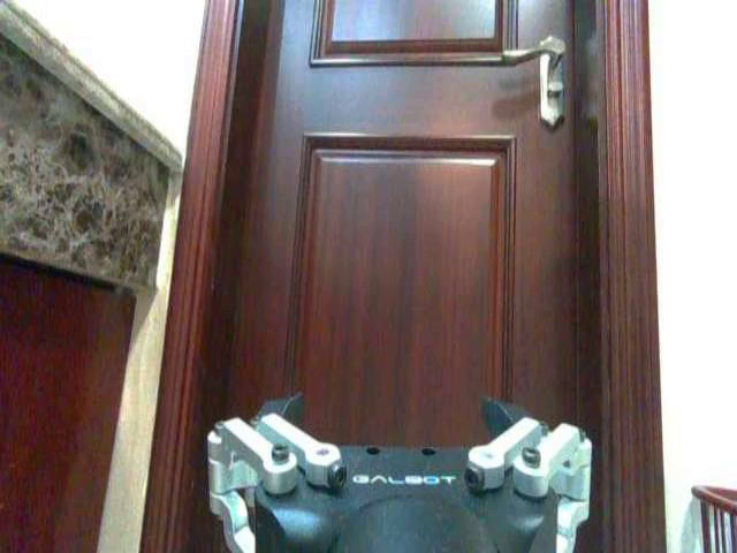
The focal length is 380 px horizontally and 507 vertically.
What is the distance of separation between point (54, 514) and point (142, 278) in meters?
0.294

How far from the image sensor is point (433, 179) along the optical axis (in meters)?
0.769

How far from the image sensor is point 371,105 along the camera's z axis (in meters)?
0.806

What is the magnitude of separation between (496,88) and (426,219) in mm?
258

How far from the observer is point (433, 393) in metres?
0.709

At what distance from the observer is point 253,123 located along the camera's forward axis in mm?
810

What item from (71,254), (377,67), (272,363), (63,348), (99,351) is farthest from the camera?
(377,67)

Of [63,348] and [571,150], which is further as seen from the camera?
[571,150]

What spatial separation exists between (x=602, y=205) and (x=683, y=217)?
11.9 centimetres

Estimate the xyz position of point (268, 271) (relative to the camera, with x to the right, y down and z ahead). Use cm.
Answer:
(-22.1, -1.2, 77.6)

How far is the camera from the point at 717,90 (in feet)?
2.058

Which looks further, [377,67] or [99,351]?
[377,67]

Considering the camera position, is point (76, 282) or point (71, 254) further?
point (76, 282)

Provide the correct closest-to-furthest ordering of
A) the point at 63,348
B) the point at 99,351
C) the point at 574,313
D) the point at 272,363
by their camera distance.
1. the point at 63,348
2. the point at 99,351
3. the point at 574,313
4. the point at 272,363

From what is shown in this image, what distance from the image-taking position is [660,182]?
0.616 metres

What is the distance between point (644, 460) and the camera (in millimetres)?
545

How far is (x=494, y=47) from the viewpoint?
31.26 inches

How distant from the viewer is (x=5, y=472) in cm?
49.4

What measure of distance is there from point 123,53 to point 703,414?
0.972m

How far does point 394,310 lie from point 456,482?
0.616m

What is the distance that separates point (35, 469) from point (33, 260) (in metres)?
0.230

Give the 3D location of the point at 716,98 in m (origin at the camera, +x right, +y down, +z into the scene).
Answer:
(0.571, -0.225, 0.626)

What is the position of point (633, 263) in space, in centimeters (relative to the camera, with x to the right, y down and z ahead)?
(40.8, -1.8, 58.7)
